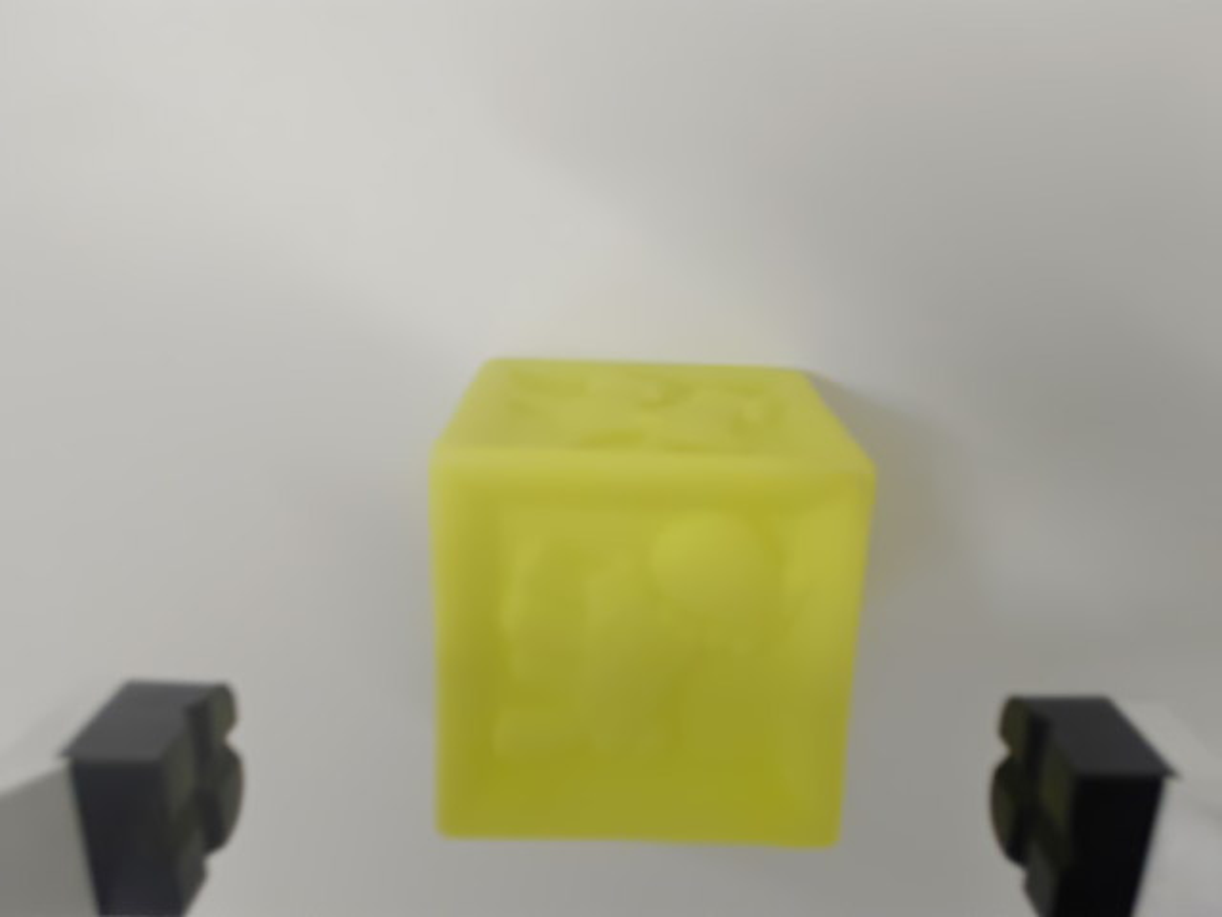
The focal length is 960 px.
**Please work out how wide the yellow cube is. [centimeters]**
5.3 cm

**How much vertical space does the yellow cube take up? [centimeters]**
5.2 cm

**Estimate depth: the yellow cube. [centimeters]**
12.1 cm

